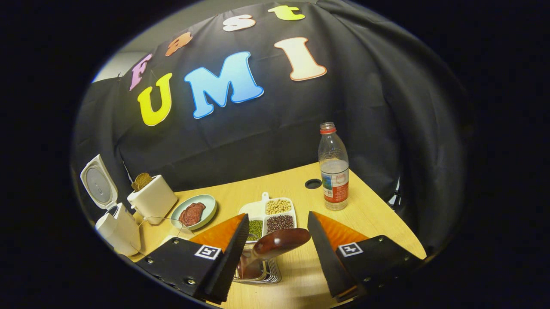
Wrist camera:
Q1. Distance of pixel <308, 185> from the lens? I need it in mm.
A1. 430

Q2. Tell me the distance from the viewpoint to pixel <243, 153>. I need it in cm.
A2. 60

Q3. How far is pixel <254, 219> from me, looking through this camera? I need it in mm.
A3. 334

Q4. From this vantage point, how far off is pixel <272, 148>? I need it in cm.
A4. 59

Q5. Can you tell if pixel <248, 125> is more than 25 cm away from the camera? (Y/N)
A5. Y

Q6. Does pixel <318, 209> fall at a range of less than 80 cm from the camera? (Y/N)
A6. Y

